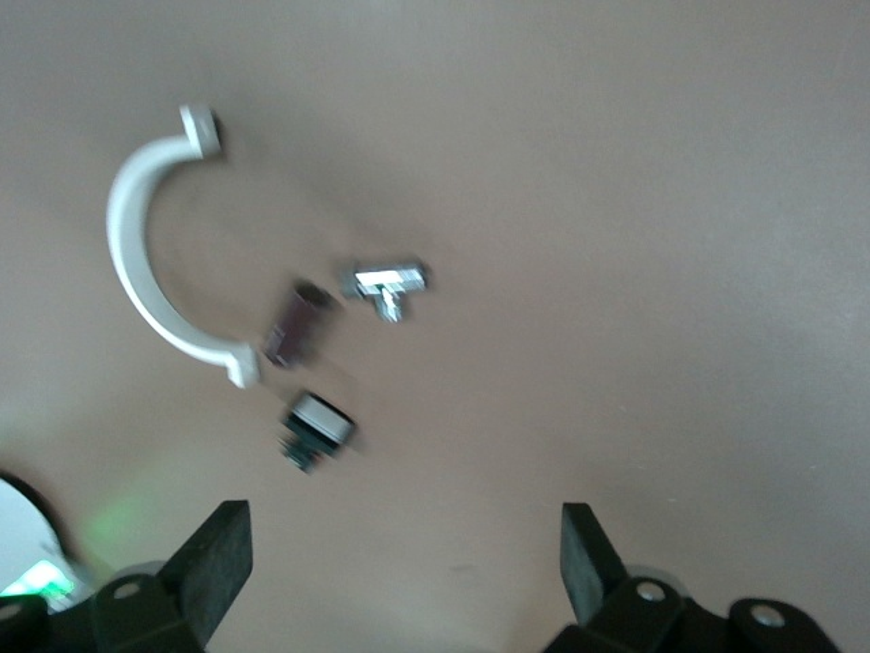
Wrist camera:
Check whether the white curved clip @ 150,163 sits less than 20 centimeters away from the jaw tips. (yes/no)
no
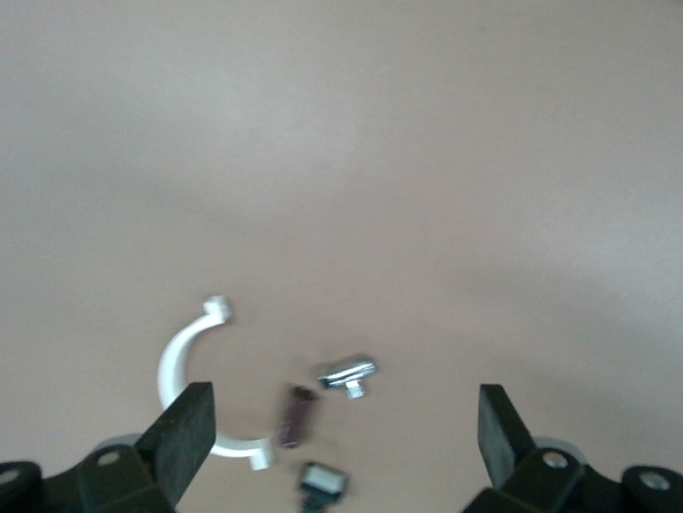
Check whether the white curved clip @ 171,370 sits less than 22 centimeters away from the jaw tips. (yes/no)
no
